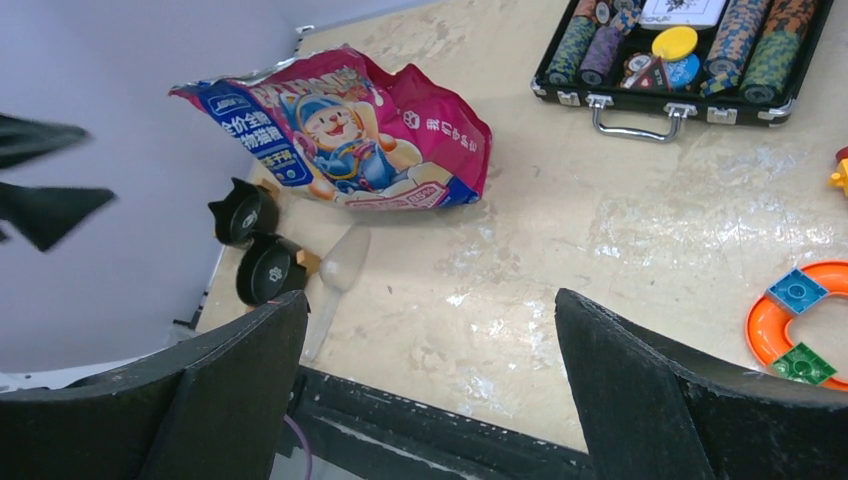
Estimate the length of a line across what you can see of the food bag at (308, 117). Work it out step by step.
Physical size ≈ 39.9 cm
Edge pixels: (177, 86), (487, 160)
Size in pixels = √((487 - 177)² + (160 - 86)²) = 319 px
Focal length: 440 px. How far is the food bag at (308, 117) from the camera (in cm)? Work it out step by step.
Distance = focal length × physical size / size in pixels = 440 × 39.9 / 319 = 55.0 cm
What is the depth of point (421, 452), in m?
0.537
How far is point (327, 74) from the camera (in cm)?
43.5
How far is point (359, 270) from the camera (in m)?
0.689
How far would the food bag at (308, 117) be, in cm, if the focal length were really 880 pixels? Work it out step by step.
Distance = focal length × physical size / size in pixels = 880 × 39.9 / 319 = 110.1 cm
